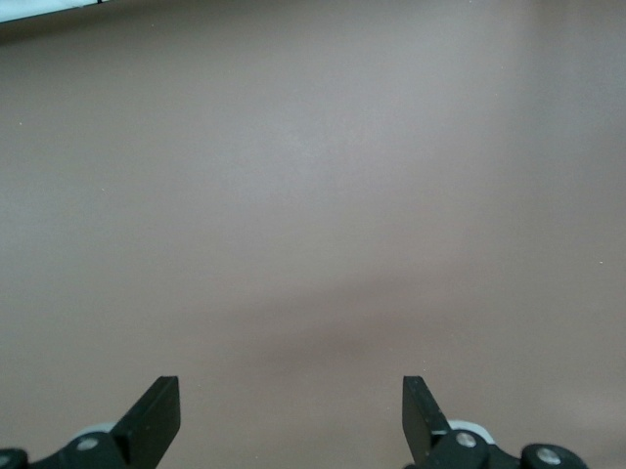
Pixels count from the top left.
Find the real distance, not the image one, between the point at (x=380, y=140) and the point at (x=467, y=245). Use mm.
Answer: They're about 226 millimetres apart.
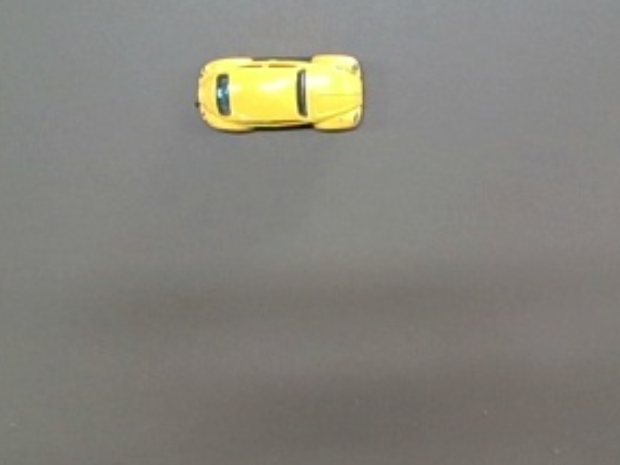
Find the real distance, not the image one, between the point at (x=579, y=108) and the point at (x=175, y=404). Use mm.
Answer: They're about 347 millimetres apart.
